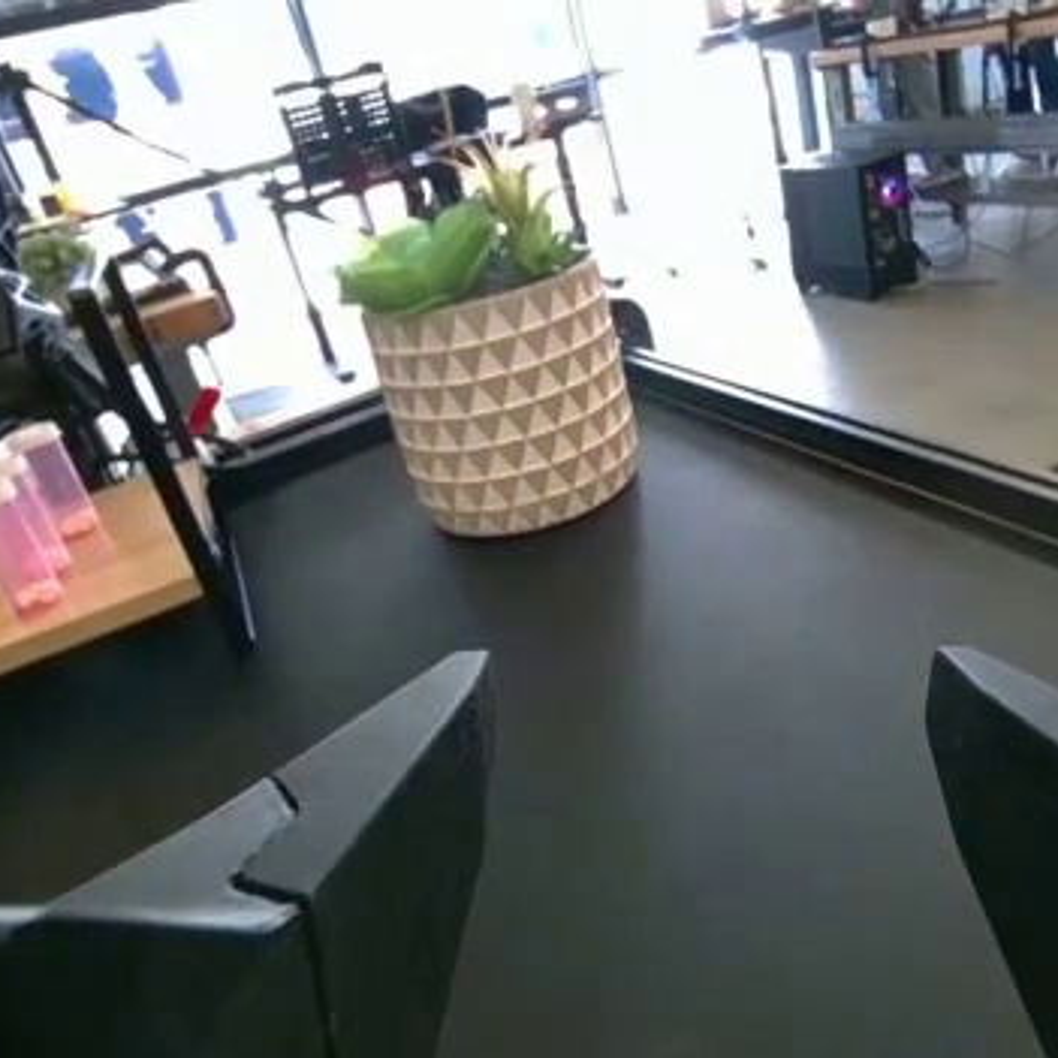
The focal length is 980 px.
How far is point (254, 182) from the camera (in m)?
3.379
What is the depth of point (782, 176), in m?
3.390
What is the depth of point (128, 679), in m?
0.483
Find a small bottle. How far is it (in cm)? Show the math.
Pixel: (34, 438)
Endpoints: (25, 425), (91, 533)
Apparent size = sqrt((91 - 25)^2 + (533 - 425)^2) = 127 px
Real size ≈ 6.5 cm
Depth = focal length * real size / apparent size = 980 * 6.5 / 127 = 50.2 cm
